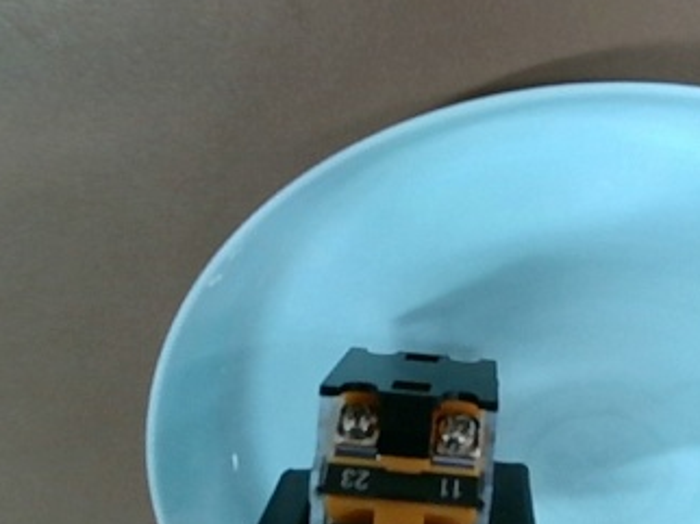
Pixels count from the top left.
The offset in depth of the point at (233, 485) relative to the light blue plate at pixel (625, 231) is 4.3 cm.
Comparing the point at (79, 429) with the orange switch at pixel (405, 505), the object at greater depth is the point at (79, 429).
The orange switch at pixel (405, 505) and the light blue plate at pixel (625, 231) sit about 6.2 cm from each other.
